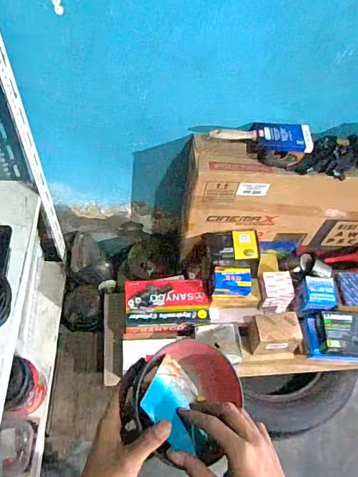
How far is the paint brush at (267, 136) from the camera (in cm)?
106.1
